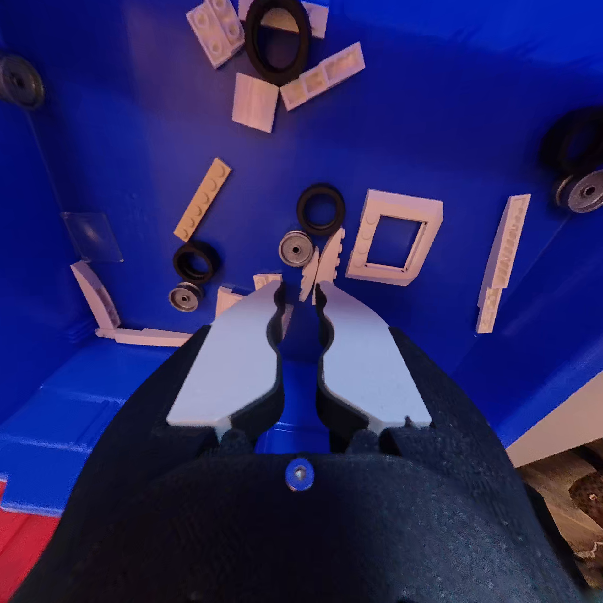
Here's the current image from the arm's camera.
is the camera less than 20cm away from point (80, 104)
Yes.
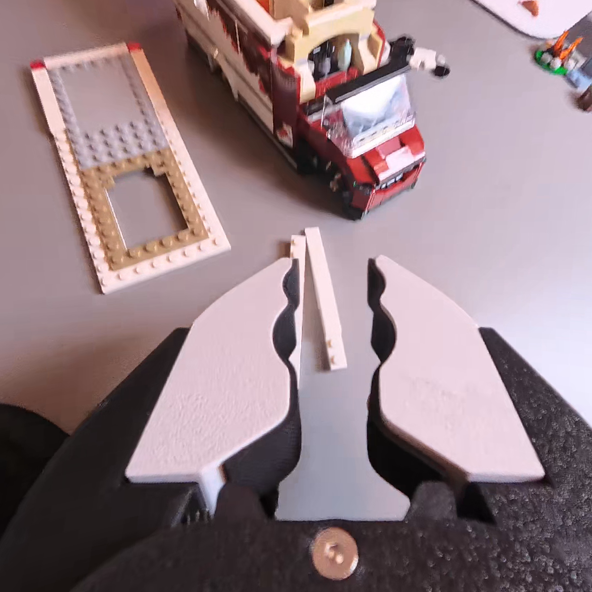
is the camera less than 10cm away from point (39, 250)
No.
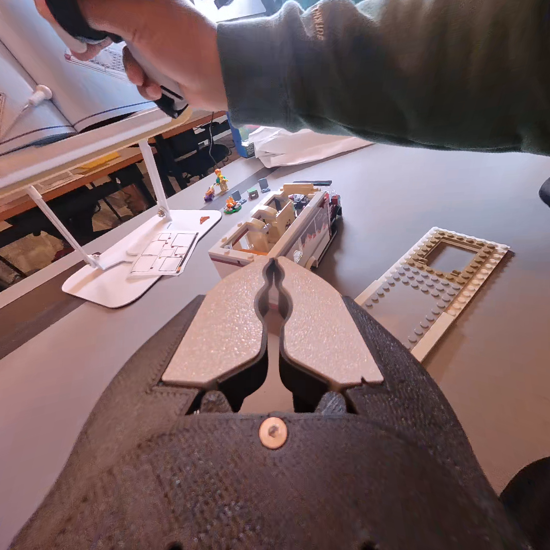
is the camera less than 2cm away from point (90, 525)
No.
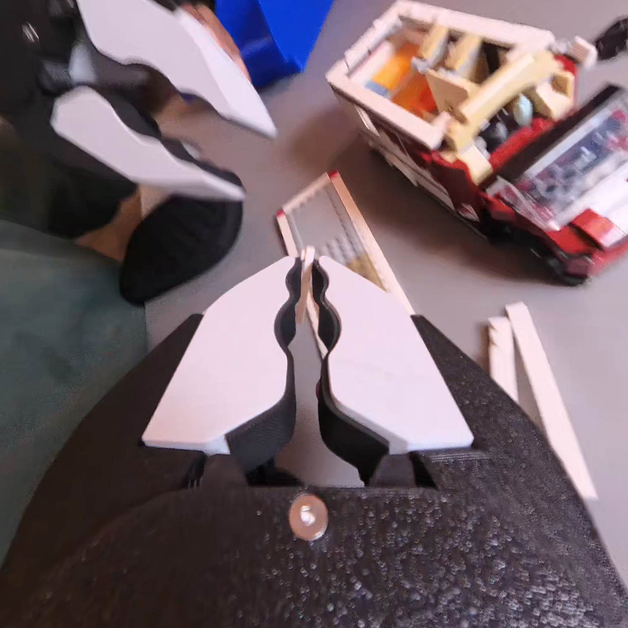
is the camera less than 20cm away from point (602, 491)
Yes.
